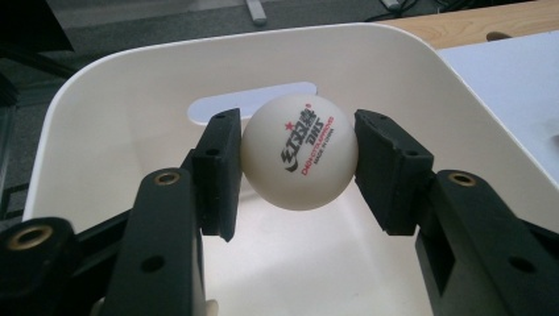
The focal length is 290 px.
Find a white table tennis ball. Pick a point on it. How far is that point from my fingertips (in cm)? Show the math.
Where the fingertips would meet: pixel (291, 145), depth ≈ 10.8 cm
White table tennis ball: pixel (299, 140), depth ≈ 10.1 cm
Ahead = object depth − fingertip depth = 10.1 − 10.8 = -0.7 cm
Right of the fingertips ≈ 0.3 cm
Down from the fingertips ≈ -0.2 cm
Straight-line distance = √(ahead² + right² + down²) = √((-0.7)² + 0.3² + (-0.2)²) = 0.8 cm
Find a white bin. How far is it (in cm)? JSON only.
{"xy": [313, 262], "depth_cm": 22.5}
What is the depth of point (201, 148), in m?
0.09
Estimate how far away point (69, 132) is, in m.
0.12
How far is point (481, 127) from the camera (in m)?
0.13
